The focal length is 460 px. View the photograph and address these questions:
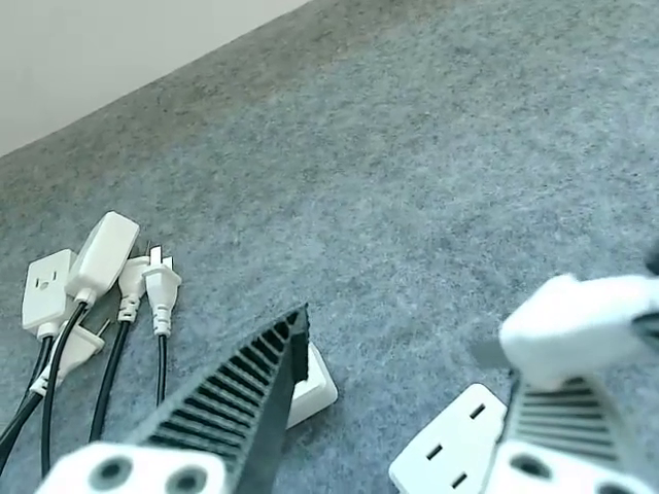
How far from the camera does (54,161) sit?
0.46 m

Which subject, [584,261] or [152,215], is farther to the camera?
[152,215]

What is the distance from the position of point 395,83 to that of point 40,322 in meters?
0.31

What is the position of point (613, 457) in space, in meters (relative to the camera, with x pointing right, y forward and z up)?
(0.048, 0.078, -0.035)

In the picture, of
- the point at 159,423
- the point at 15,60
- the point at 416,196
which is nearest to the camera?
the point at 159,423

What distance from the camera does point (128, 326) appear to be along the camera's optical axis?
11.08 inches

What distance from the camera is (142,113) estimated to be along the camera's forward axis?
46.9 cm

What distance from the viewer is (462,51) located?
39.3 centimetres

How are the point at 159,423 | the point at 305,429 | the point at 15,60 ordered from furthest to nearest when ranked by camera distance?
the point at 15,60 → the point at 305,429 → the point at 159,423

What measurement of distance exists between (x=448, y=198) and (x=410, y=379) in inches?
4.85

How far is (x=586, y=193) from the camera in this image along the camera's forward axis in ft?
0.86

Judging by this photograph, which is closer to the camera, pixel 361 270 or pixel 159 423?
pixel 159 423

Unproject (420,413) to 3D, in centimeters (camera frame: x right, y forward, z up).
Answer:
(4.1, 20.7, -7.2)

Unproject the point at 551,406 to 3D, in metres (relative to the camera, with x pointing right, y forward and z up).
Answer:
(0.043, 0.090, -0.030)

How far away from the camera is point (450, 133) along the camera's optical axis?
332mm

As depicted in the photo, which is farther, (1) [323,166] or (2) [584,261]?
(1) [323,166]

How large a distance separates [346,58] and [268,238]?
8.46 inches

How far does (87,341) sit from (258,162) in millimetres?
179

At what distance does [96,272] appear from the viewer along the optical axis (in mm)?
266

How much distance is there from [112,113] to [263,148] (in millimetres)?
214

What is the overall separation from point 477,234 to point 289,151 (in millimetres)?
168

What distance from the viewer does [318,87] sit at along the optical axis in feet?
1.35

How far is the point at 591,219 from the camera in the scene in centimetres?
25.1
